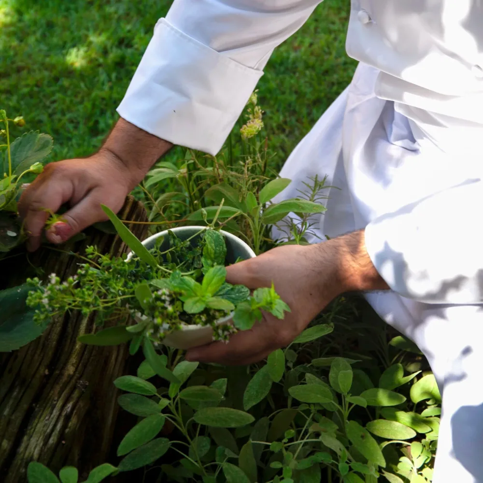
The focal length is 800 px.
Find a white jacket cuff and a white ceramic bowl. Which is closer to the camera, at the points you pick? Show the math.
White jacket cuff: at (187, 91), depth ≈ 100.2 cm
White ceramic bowl: at (232, 255), depth ≈ 84.1 cm
Depths: 84.1 < 100.2
Answer: white ceramic bowl
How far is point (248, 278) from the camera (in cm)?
77.4
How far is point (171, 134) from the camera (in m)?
1.009
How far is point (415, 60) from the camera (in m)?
0.966
